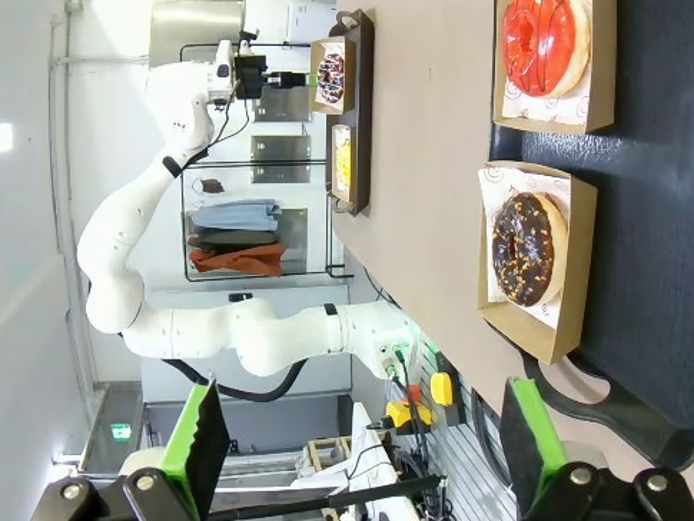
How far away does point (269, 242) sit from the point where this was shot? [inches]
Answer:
Its depth is about 171.4 in.
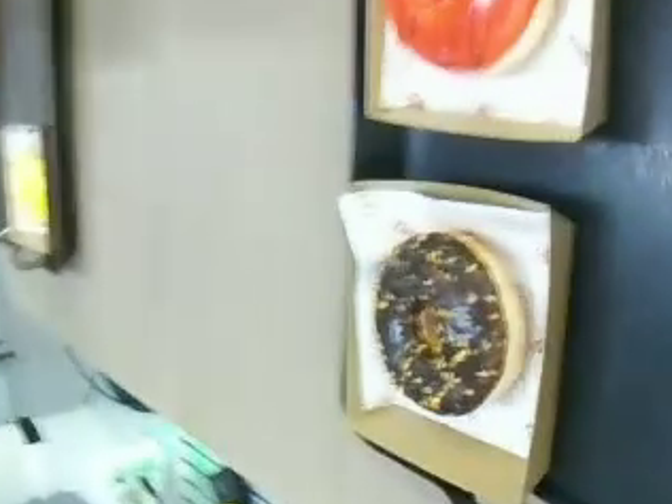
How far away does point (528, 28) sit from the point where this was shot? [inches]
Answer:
Its depth is about 12.4 in.
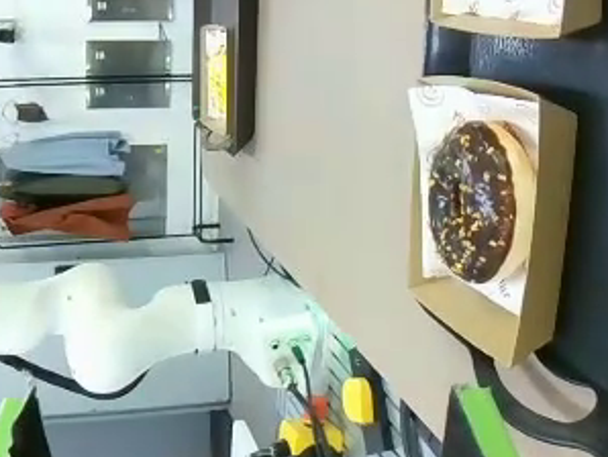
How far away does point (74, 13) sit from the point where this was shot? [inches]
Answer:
Its depth is about 158.9 in.
